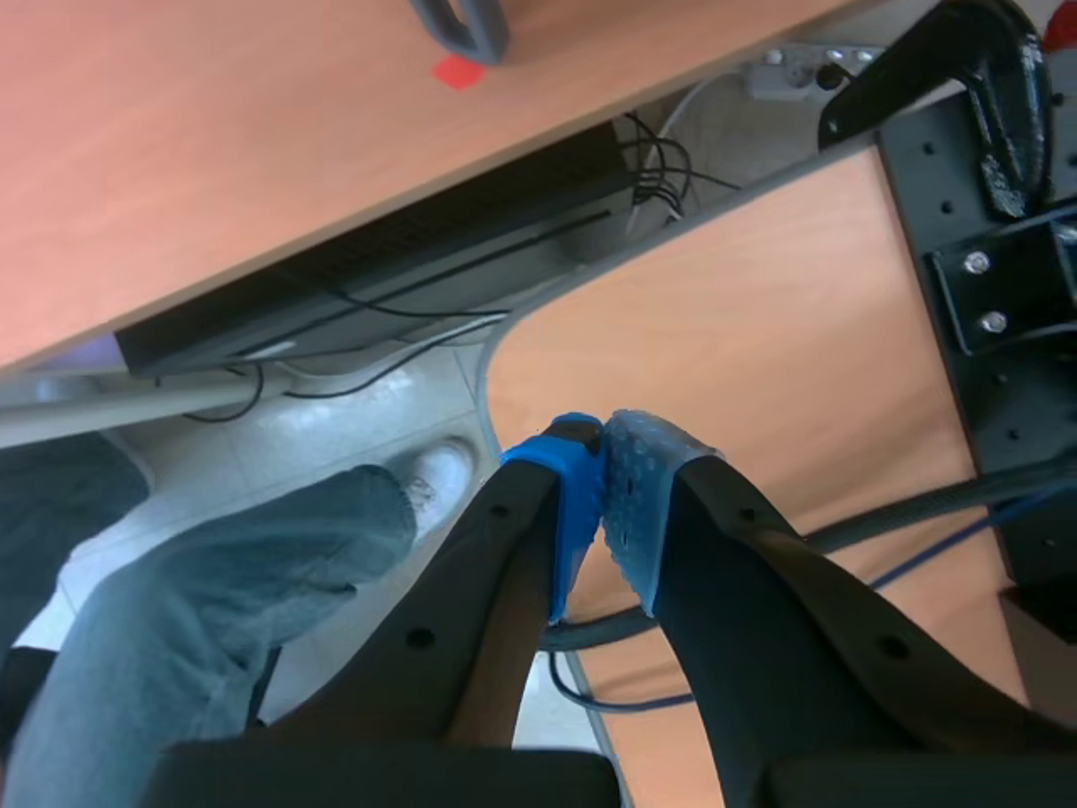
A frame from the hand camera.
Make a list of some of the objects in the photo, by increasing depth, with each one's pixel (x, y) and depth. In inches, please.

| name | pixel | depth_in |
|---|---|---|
| black cable | [990, 489] | 12.3 |
| red object | [460, 73] | 14.3 |
| black cable | [588, 702] | 15.2 |
| white power strip | [788, 71] | 39.4 |
| white sneaker | [436, 482] | 42.8 |

